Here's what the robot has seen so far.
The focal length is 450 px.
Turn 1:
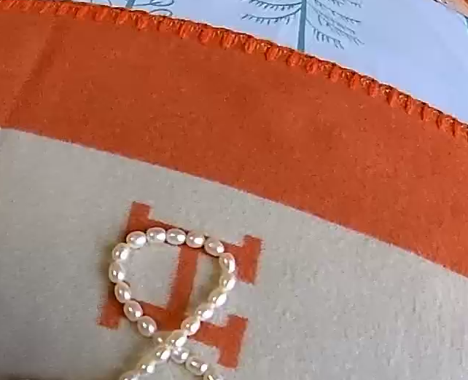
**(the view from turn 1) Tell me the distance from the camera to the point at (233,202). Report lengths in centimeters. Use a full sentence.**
The distance between the lens and the point at (233,202) is 15.5 centimeters.

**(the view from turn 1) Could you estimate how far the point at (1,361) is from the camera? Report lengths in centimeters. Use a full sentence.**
The distance from the camera to the point at (1,361) is 11.5 centimeters.

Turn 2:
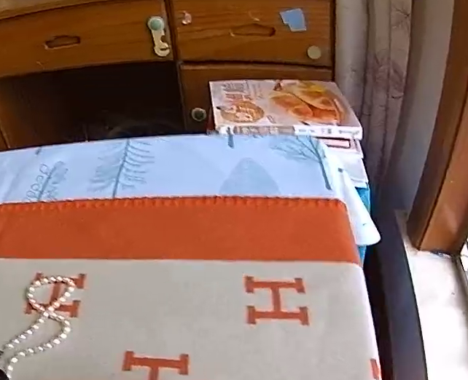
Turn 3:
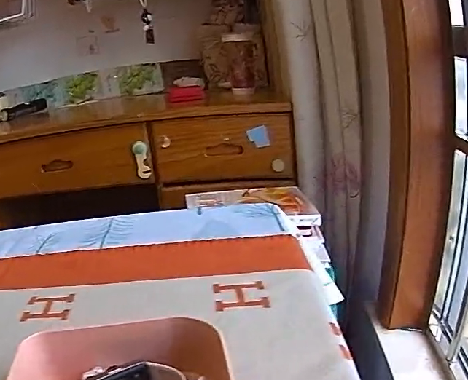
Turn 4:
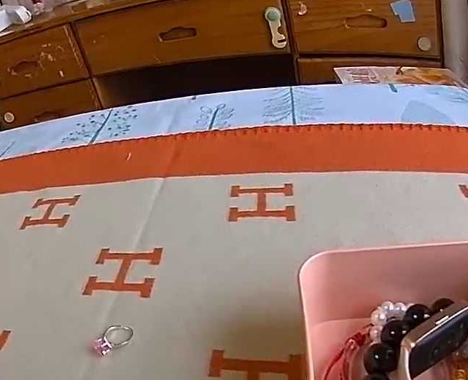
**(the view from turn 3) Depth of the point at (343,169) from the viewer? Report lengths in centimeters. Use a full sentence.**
Looking through the camera, the point at (343,169) is about 103.5 centimeters away.

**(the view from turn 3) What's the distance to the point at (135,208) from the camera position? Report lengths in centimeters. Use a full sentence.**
The z-distance from the camera to the point at (135,208) is 114.9 centimeters.

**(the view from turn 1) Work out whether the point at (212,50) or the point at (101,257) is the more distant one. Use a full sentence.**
Ranking the point at (212,50) and the point at (101,257) by depth, the farther comes out as the point at (212,50).

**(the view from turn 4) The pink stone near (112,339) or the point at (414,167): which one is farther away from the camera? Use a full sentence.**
Between the pink stone near (112,339) and the point at (414,167), the one lying at greater depth is the point at (414,167).

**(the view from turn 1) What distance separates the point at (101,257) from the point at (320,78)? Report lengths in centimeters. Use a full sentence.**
The estimated distance from the point at (320,78) to the point at (101,257) is 12.2 centimeters.

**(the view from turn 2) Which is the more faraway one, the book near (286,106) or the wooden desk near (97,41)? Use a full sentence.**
Of the book near (286,106) and the wooden desk near (97,41), the more distant from the viewpoint is the wooden desk.

